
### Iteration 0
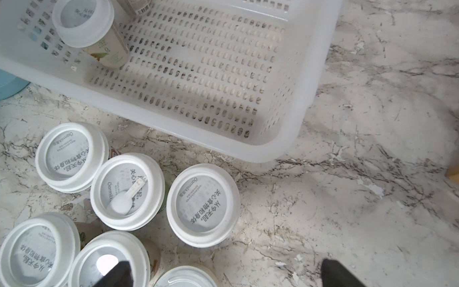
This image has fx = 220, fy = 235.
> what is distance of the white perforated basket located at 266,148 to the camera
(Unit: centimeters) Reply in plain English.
18.7 centimeters.
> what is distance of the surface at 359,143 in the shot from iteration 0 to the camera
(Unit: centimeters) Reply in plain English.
Its depth is about 29.0 centimeters.
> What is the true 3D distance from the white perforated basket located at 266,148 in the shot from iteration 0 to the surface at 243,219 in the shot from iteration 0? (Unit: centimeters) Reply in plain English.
It's about 11.9 centimeters.

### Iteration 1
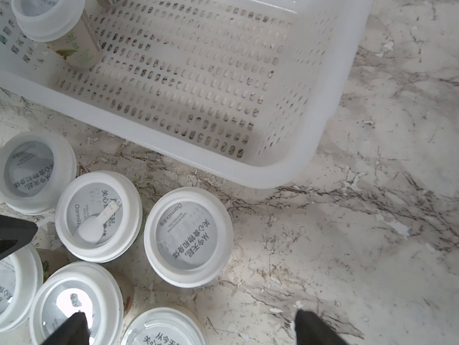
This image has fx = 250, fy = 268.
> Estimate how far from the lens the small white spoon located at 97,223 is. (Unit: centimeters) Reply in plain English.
About 19.0 centimeters.
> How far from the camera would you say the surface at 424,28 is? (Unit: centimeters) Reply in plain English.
It's about 33.3 centimeters away.

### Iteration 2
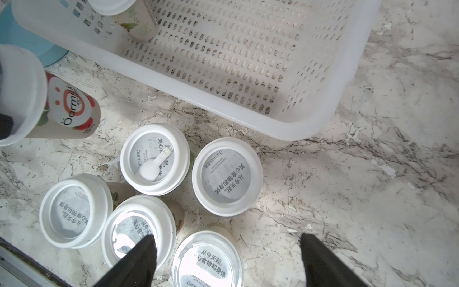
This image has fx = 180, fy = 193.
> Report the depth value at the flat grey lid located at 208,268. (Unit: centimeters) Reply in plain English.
The depth is 17.2 centimeters.
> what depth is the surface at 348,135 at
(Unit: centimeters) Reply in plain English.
Close to 24.0 centimeters.
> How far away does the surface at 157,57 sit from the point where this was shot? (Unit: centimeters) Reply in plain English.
Estimated at 27.3 centimeters.

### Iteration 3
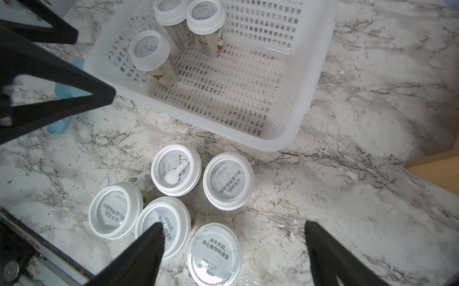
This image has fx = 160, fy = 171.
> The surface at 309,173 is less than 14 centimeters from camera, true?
no
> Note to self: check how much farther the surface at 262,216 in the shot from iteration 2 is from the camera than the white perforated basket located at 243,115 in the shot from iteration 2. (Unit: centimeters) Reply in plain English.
8.5 centimeters, approximately.

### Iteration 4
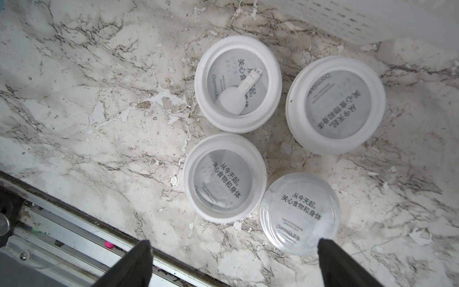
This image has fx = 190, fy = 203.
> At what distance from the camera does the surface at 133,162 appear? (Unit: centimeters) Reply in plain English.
Maybe 23.7 centimeters.
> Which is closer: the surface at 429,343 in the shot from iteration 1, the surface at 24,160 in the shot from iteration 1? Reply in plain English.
The surface at 24,160 in the shot from iteration 1.
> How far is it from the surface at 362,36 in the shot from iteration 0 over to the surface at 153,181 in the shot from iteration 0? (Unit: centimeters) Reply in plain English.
That's roughly 33.8 centimeters.
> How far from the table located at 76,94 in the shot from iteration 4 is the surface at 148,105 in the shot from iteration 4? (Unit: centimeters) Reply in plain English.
Somewhere around 9.3 centimeters.
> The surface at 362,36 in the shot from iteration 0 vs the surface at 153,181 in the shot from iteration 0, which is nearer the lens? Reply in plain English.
The surface at 153,181 in the shot from iteration 0.
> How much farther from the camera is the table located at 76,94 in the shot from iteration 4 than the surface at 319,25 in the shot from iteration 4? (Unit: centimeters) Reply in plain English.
Around 4.1 centimeters deeper.
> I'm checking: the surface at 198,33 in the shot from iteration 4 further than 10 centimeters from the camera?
yes
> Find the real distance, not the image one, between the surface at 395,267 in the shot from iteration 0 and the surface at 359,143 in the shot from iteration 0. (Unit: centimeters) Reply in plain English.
~13.4 centimeters
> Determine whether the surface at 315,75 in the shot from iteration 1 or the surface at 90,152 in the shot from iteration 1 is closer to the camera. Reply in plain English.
I'd say the surface at 315,75 in the shot from iteration 1.
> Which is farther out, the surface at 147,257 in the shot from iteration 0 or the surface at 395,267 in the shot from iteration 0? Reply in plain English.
It would be the surface at 395,267 in the shot from iteration 0.
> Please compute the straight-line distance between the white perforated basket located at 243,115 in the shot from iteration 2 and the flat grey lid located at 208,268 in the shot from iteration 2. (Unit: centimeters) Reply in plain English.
I get 14.2 centimeters.
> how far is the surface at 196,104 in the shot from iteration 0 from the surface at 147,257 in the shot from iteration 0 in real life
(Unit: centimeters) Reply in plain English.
The distance is about 18.8 centimeters.
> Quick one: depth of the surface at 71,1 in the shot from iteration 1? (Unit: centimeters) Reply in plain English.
Depth: 22.3 centimeters.
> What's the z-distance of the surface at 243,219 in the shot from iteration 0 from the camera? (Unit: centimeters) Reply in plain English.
Depth: 27.2 centimeters.
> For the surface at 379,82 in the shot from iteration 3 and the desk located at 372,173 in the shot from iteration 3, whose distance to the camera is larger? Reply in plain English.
The farther one is the surface at 379,82 in the shot from iteration 3.
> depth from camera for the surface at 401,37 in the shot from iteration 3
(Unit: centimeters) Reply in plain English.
That's 32.4 centimeters.
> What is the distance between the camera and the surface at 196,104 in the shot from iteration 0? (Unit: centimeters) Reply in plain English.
I'd estimate 31.2 centimeters.
